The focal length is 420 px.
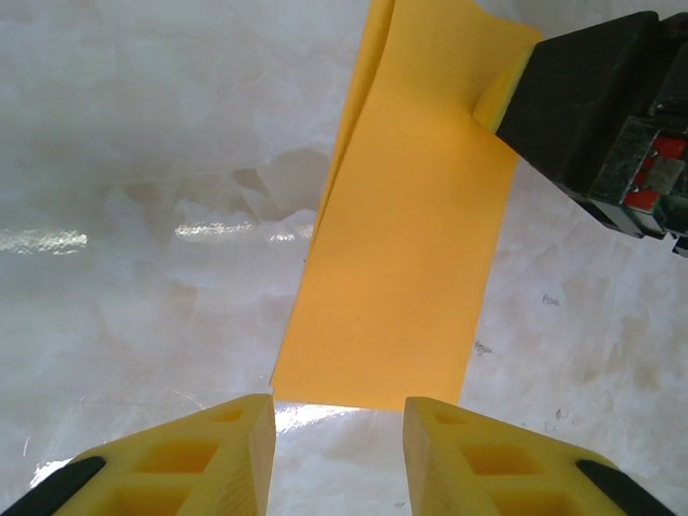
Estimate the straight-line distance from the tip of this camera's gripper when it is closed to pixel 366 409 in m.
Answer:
0.102

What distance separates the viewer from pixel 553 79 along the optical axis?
13.9 cm

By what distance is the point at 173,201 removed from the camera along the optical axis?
14.7cm

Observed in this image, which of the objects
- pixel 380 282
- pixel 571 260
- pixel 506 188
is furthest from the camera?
pixel 571 260

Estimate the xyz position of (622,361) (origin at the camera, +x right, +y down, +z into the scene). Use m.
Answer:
(0.186, 0.065, 0.272)

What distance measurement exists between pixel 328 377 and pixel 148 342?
73 mm

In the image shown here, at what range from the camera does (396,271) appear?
0.189 meters

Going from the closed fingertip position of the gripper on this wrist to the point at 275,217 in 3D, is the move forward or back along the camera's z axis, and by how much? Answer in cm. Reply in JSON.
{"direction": "forward", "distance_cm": 7.0}

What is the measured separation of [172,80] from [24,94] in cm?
4.3

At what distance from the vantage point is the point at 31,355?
134mm

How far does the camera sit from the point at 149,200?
144mm

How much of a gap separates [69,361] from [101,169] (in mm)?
64

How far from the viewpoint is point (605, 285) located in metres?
0.256

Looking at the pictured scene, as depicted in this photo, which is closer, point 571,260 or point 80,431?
point 80,431

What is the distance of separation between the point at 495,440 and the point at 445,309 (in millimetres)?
136

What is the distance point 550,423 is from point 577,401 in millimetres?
25

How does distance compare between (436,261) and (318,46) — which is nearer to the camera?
(318,46)

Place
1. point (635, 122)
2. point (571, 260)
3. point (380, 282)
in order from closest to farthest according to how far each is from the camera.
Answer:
1. point (635, 122)
2. point (380, 282)
3. point (571, 260)

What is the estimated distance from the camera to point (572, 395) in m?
0.252

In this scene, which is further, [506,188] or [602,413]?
[602,413]

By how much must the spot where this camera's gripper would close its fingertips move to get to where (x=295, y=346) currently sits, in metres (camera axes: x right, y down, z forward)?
(-0.018, 0.000, 0.078)

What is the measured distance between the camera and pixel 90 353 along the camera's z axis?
0.141m

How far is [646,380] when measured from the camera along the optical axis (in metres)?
0.286

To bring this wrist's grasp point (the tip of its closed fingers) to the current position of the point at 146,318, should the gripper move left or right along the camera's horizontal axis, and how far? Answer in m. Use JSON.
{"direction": "left", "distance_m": 0.068}

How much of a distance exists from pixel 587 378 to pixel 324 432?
176mm

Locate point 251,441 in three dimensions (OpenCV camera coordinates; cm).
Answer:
(-1.5, 3.1, 7.2)

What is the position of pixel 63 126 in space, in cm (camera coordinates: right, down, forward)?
(-8.6, -4.2, 13.1)
